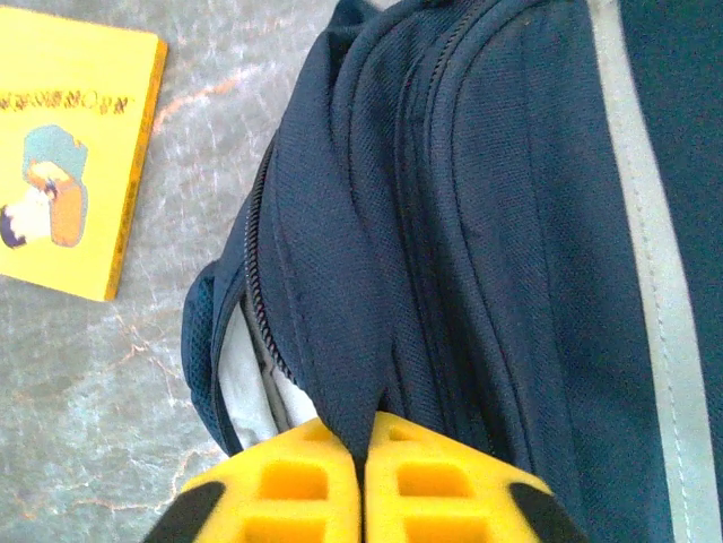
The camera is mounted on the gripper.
Is the strip of image to the left of the book narrower than the strip to its right?
Yes
If only the left half of the picture were blacked out, would the book be mostly blacked out too?
Yes
Going by the picture, should the bag located at (472, 249) be shifted right or left to make it more off-centre?
Right
